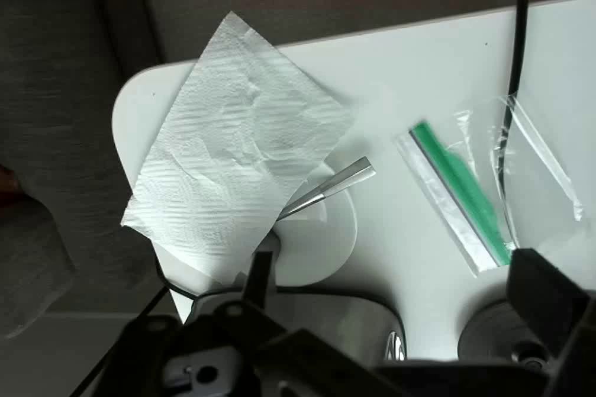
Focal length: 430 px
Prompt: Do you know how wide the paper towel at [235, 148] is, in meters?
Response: Approximately 0.159 meters.

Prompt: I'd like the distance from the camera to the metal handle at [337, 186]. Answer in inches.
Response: That's 16.9 inches.

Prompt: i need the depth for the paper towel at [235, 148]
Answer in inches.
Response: Roughly 17.1 inches.

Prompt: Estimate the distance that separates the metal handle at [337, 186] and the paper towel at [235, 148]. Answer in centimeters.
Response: Close to 10.9 centimeters.

